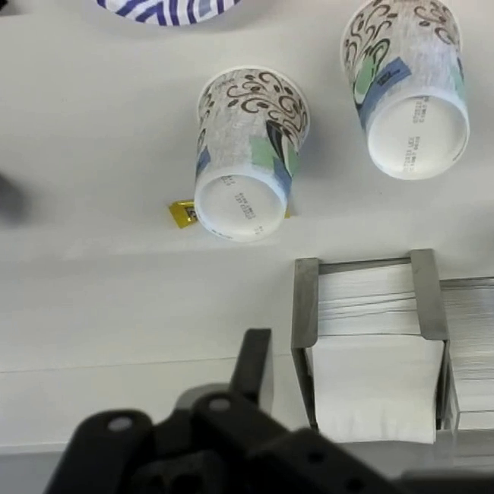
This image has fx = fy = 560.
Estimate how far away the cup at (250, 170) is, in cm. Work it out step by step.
Physical span ≈ 12.8 cm
Endpoints: (248, 241), (255, 67)
Apparent span = √((255 − 248)² + (241 − 67)²) = 174 px
Distance from the camera = focal length × physical span / apparent span = 560 × 12.8 / 174 = 41.2 cm
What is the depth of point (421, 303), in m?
0.513
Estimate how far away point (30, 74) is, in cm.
41.4
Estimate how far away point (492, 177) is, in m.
0.484
